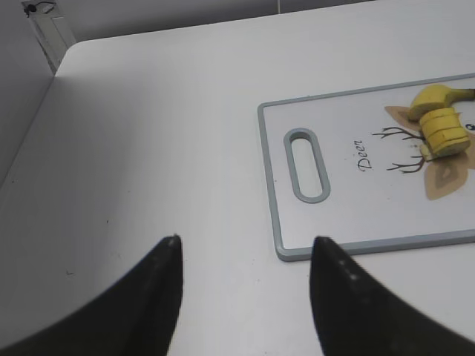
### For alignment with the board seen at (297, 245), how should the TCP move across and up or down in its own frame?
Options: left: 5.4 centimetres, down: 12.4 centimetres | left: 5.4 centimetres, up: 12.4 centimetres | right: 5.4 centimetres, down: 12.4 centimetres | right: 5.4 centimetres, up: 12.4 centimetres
right: 5.4 centimetres, down: 12.4 centimetres

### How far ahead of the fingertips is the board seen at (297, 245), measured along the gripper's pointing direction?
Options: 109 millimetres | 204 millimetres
204 millimetres

